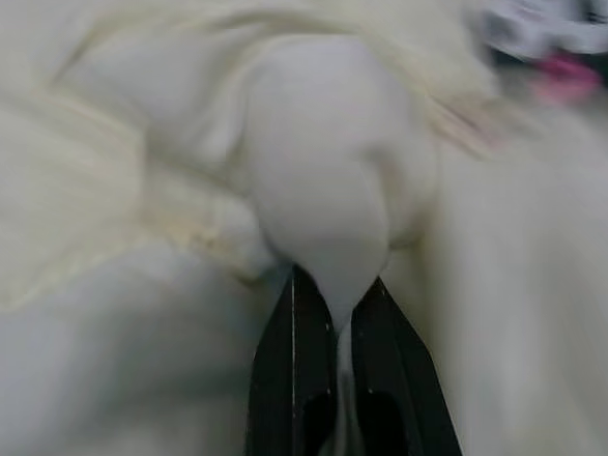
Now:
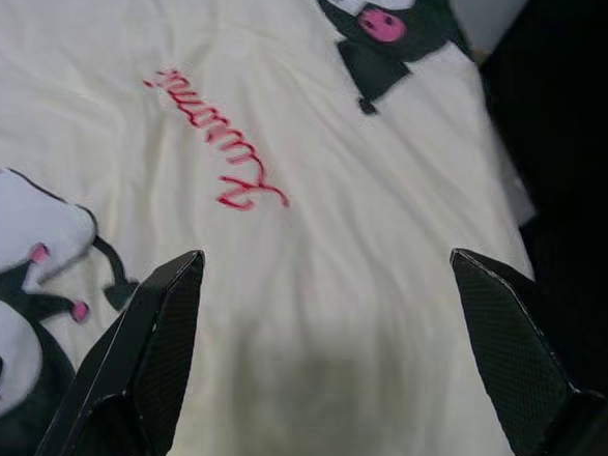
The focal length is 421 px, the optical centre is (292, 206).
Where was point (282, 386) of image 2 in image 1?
out of view
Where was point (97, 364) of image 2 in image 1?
on the gripper
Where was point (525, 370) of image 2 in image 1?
on the gripper
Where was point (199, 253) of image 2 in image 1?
on the gripper
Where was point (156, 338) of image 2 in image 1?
on the gripper
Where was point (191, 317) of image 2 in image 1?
on the gripper
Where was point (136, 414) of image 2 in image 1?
on the gripper
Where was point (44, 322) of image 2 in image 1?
out of view
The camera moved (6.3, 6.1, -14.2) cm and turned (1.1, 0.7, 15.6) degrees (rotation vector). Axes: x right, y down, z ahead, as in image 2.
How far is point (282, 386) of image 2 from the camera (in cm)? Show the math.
Match in image 1: out of view, so can't triangulate
Depth ≈ 25.0 cm
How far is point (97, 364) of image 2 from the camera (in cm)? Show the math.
Match in image 1: it moves with the camera, so can't triangulate
Depth ≈ 7.1 cm
